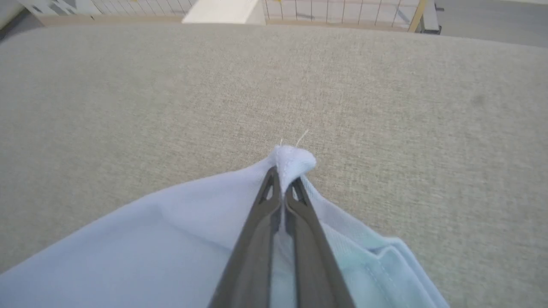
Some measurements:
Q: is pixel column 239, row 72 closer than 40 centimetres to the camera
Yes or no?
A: yes
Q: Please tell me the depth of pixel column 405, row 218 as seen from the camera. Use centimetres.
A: Approximately 11.4 centimetres.
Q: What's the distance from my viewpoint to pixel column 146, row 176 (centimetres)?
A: I'd say 14.7 centimetres.
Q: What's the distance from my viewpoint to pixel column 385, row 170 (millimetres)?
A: Approximately 128 millimetres.
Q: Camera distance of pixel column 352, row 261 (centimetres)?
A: About 10.4 centimetres from the camera.
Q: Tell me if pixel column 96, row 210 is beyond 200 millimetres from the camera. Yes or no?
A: no
